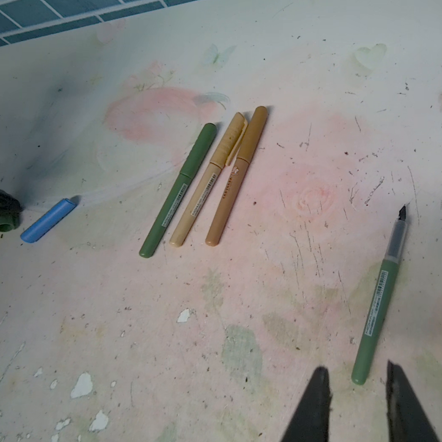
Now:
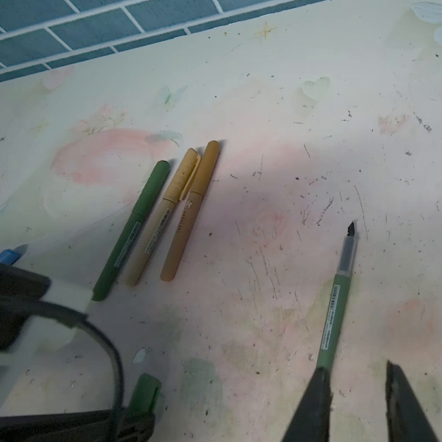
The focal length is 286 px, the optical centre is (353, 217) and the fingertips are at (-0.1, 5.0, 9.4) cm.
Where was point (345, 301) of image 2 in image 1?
[392, 288]
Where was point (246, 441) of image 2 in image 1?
[284, 413]
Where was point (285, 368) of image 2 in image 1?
[326, 348]
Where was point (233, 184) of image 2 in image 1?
[280, 153]
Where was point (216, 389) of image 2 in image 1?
[256, 358]
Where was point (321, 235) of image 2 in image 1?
[369, 216]
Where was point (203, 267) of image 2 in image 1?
[246, 235]
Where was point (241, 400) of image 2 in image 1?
[280, 373]
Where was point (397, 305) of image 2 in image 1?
out of view
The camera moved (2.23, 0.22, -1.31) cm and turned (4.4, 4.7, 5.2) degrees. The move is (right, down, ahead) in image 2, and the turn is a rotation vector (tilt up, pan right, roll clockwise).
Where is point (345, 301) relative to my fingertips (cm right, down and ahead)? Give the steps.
Match in image 1: (392, 288)
Lens distortion: small
Corrected for the turn = (392, 288) rotated by (-4.4, -4.7, -5.2) degrees = (376, 308)
Disparity in x = 376 - 345 = 31 px
Pixels from centre = 376 - 353 = 23 px
Depth = (focal length * move right - pixels from centre * move ahead) / disparity = (286 * 2.23 - 23 * (-1.31)) / 31 = (637.78 - (-30.13)) / 31 = 667.91 / 31 = 21.5 cm
Right of the camera: about -0.6 cm
Down from the camera: about 5.9 cm
From the fingertips = (right, down, depth) - fingertips = (-0.6, 5.9, 21.5) - (-0.1, 5.0, 9.4) = (-0.5, 0.9, 12.1) cm
Between the fingers? no
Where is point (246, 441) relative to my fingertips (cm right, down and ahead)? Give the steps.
Match in image 1: (284, 413)
Lens distortion: small
Corrected for the turn = (284, 413) rotated by (-4.4, -4.7, -5.2) degrees = (274, 459)
Disparity in x = 274 - 246 = 28 px
Pixels from centre = 274 - 353 = -79 px
Depth = (focal length * move right - pixels from centre * move ahead) / disparity = (286 * 2.23 - (-79) * (-1.31)) / 28 = (637.78 - 103.49) / 28 = 534.29 / 28 = 19.1 cm
Right of the camera: about -7.2 cm
Down from the camera: about 14.0 cm
From the fingertips = (right, down, depth) - fingertips = (-7.2, 14.0, 19.1) - (-0.1, 5.0, 9.4) = (-7.1, 9.0, 9.7) cm
Between the fingers? no
